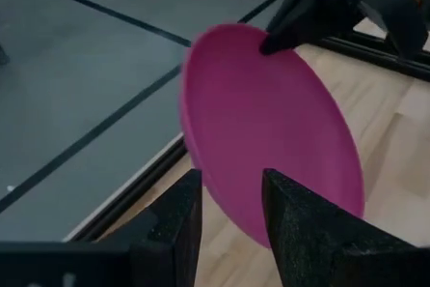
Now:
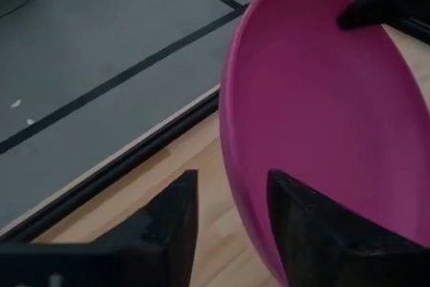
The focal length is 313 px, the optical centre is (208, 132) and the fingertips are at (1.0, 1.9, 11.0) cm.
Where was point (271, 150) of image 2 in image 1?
[235, 168]
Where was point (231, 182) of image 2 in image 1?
[216, 201]
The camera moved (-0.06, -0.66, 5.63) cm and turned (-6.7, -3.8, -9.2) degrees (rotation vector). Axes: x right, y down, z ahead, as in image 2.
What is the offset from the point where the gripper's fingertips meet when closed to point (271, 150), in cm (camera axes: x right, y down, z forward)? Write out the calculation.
Match in image 1: (235, 168)
Lens distortion: small
Corrected for the turn = (235, 168) rotated by (6.7, 3.8, 9.2) degrees = (253, 137)
Shift in x = 253 - 271 = -18 px
Pixels from centre = 253 - 208 = 45 px
Depth = (focal length * move right - pixels from centre * move ahead) / shift = (313 * (-0.06) - 45 * 5.63) / (-18) = (-18.78 - 253.35) / (-18) = -272.13 / (-18) = 15.1 cm
Right of the camera = (x - centre x) * depth / focal length = (271 - 208) * 15.1 / 313 = 3.0 cm
Down from the camera = (y - centre y) * depth / focal length = (150 - 132) * 15.1 / 313 = 0.9 cm
Offset = (right, down, depth) - fingertips = (3.0, 0.9, 15.1) - (1.0, 1.9, 11.0) = (2.0, -1.0, 4.1) cm
Between the fingers? no
